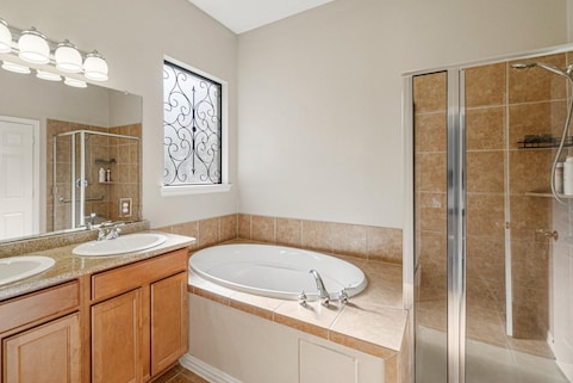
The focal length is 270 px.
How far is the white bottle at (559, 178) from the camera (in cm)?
135.4
